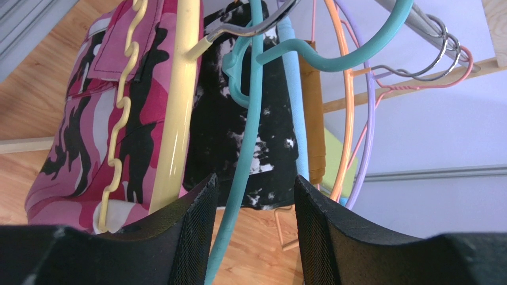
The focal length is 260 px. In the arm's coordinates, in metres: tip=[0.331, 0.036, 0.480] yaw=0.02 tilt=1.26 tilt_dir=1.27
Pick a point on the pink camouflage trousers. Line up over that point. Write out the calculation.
Pink camouflage trousers: at (77, 137)
Spot straight below the gripper: (81, 198)
Offset right in the picture ≈ -0.059 m
Offset up in the picture ≈ 0.056 m
Picture right, in the arm's axes = (cos(yaw), sin(yaw)) = (cos(0.02), sin(0.02)) = (1.000, 0.020)
Picture up, in the arm's axes = (-sin(yaw), cos(yaw)) = (-0.020, 1.000)
Move = offset right × picture right + offset up × picture up = -0.059 × (1.000, 0.020) + 0.056 × (-0.020, 1.000) = (-0.060, 0.055) m
Target = tip + move = (0.331, 0.036) + (-0.060, 0.055) = (0.271, 0.091) m
Length of the move = √((-0.060)² + 0.055²) = 0.081 m
Lined up already (within 0.02 m)? 0.081 ≥ 0.02, so no
